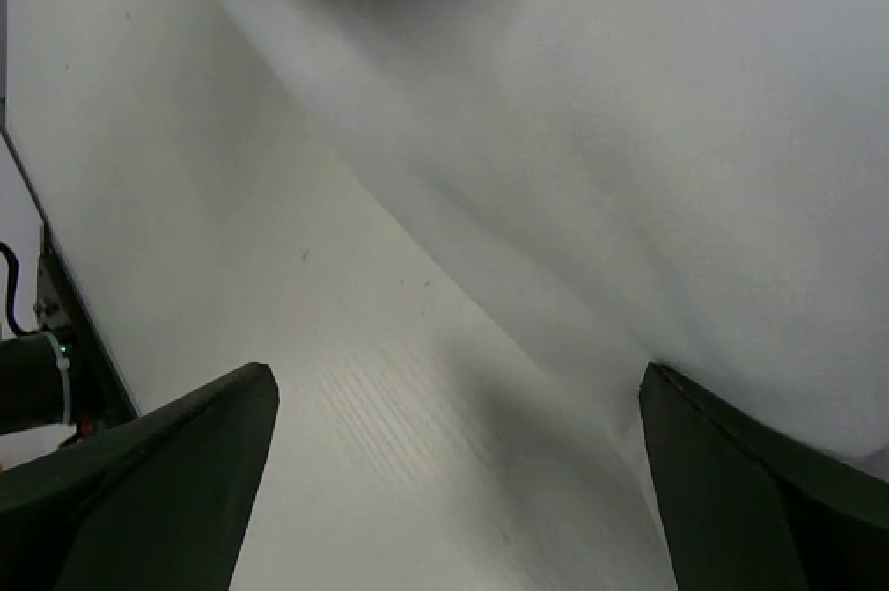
- Can you confirm the cloth near (708, 124) lies to the right of the end effector? Reply YES or NO.
- YES
- How far is the cloth near (708, 124) in front of your fingers, counting only the gripper's forward direction? Roughly is fine.
- 0.03 metres
